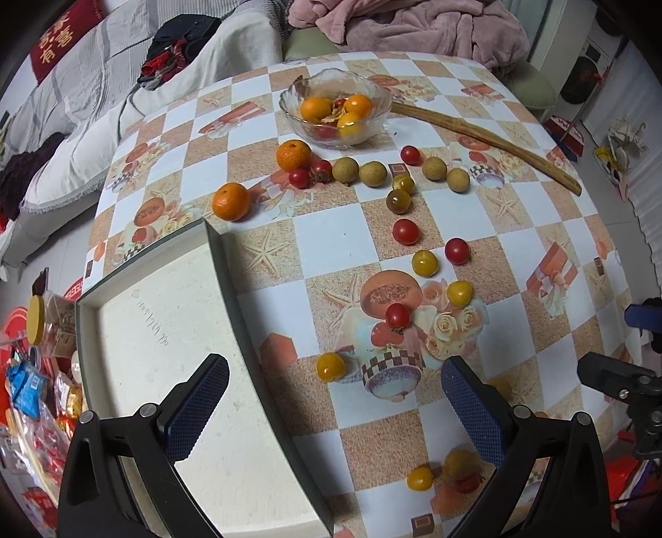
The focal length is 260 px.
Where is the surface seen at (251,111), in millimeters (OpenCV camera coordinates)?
(-118, -248, 296)

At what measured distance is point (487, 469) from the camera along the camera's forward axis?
0.152 metres

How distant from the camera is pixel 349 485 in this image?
0.528ft

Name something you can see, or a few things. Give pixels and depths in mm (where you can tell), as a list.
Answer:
- long wooden stick [484,139]: 254 mm
- glass bowl [336,109]

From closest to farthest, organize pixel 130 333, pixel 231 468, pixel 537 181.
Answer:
pixel 231 468
pixel 130 333
pixel 537 181

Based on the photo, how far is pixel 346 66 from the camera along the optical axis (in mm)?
317

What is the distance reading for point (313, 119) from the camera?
25.1cm

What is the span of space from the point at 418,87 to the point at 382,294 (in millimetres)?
347

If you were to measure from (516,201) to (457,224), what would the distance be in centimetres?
10.0

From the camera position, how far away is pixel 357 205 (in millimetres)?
236

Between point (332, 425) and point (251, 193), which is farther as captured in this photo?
point (251, 193)

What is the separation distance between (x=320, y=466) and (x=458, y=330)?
16.1 centimetres

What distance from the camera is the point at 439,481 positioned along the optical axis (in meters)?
0.156

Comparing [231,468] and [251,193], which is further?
[251,193]

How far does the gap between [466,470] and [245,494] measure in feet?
0.608

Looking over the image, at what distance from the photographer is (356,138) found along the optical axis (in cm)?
23.9

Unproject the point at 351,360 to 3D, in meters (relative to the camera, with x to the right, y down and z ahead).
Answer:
(0.014, 0.061, 0.194)

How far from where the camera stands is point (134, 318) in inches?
8.14
